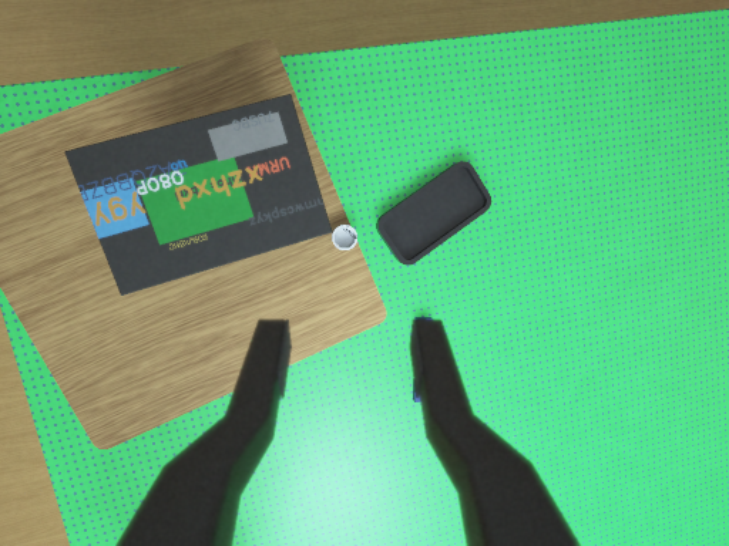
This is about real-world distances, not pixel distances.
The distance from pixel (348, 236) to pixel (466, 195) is 159 millimeters.
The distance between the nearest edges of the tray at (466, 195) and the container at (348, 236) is 28 millimeters.
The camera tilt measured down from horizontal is 78°.
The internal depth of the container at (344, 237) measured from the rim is 14 millimeters.
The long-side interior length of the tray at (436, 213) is 130 millimeters.
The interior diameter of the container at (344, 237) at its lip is 25 millimeters.
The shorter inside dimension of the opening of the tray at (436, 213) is 59 millimeters.
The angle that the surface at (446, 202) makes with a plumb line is 90°.
